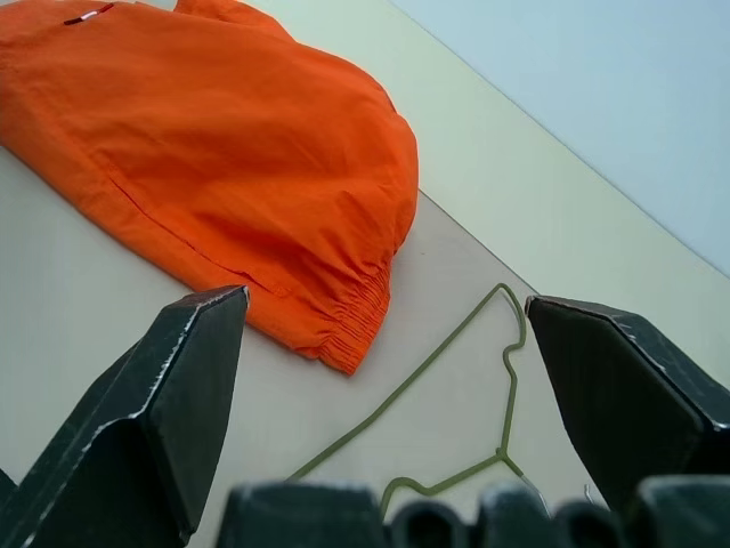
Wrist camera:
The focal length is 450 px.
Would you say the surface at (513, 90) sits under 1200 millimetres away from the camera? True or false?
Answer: True
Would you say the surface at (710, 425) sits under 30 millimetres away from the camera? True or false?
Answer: False
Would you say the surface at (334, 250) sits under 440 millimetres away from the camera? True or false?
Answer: True
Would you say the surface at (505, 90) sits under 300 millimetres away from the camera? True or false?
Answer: False
